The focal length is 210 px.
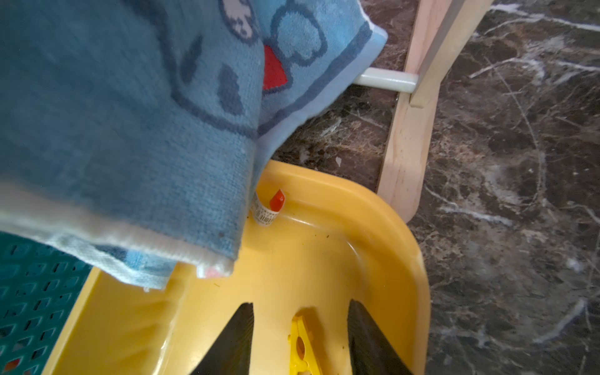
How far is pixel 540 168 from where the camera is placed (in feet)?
0.50

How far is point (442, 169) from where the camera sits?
164mm

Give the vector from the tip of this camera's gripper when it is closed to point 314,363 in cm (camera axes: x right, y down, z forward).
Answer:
(1.0, 4.6, 3.3)

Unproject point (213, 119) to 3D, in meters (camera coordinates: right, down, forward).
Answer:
(-0.032, -0.026, 0.081)

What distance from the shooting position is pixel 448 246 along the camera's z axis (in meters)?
0.15

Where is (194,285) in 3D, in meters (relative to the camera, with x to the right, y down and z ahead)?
(-0.080, 0.067, 0.163)

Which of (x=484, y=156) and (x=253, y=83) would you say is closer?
(x=253, y=83)

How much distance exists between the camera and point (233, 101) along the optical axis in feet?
0.30

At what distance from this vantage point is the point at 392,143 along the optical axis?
16.3cm

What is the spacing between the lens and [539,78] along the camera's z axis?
0.17 metres

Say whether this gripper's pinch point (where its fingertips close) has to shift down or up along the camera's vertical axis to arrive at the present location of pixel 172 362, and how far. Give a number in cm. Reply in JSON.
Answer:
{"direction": "down", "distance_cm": 6.4}

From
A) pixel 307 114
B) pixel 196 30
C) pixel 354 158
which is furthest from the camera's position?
pixel 354 158

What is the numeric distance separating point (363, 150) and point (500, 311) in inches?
5.34

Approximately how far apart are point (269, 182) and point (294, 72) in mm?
91

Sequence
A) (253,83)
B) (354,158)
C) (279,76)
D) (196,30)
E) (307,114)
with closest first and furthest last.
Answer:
(196,30)
(253,83)
(307,114)
(279,76)
(354,158)

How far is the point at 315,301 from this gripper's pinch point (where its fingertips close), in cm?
5.7

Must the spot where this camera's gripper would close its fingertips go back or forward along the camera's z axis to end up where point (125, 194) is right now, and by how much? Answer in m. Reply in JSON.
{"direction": "back", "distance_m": 0.045}

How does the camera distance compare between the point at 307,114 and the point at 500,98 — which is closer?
the point at 307,114

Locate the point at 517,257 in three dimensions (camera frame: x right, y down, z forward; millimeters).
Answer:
(149, 40, 142)

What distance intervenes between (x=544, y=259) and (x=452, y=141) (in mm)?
94

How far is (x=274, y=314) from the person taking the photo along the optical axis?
14.8cm

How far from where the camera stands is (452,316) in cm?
13.9

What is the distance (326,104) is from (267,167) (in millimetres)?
67

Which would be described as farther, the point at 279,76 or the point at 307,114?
the point at 279,76

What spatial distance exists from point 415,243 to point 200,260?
0.289 ft

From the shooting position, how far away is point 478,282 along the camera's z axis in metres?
0.14

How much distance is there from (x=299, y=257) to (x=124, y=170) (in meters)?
0.12
